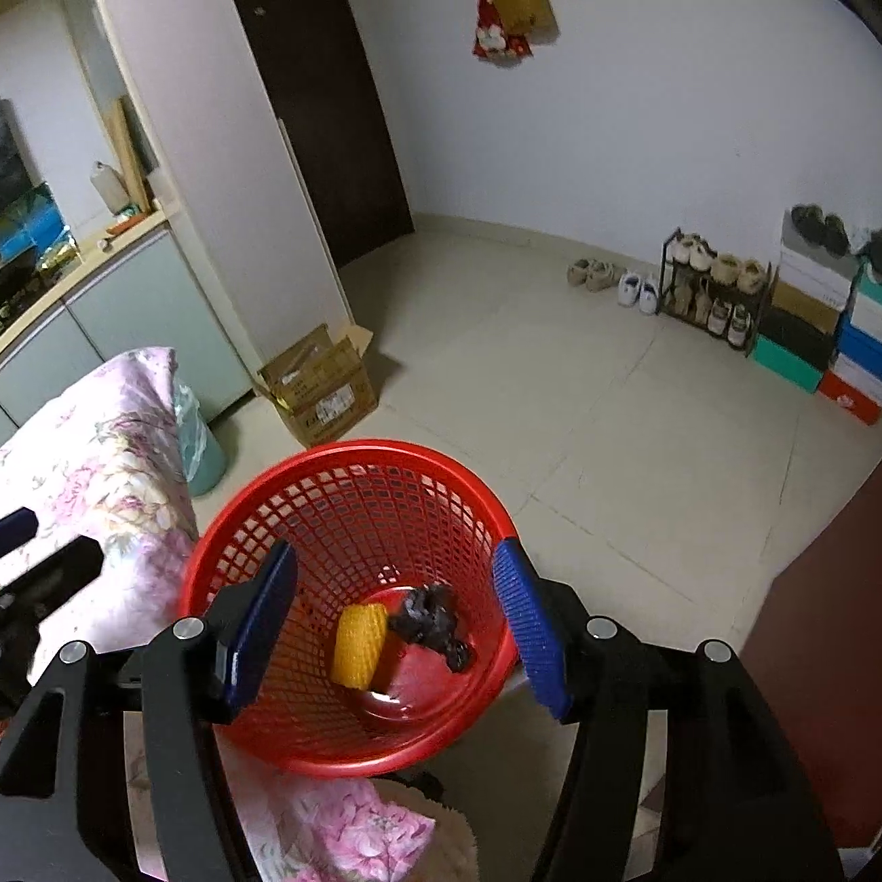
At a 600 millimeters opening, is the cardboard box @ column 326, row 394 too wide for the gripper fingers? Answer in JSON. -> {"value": false}
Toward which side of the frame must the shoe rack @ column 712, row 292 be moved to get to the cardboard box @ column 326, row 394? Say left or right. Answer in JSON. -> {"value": "left"}
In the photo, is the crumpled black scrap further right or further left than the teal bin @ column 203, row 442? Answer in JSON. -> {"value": "right"}
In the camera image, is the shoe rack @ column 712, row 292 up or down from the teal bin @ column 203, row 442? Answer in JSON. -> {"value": "up"}
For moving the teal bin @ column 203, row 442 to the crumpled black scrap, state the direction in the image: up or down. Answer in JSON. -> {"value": "down"}
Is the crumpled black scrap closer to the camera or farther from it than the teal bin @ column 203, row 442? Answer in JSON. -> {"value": "closer"}
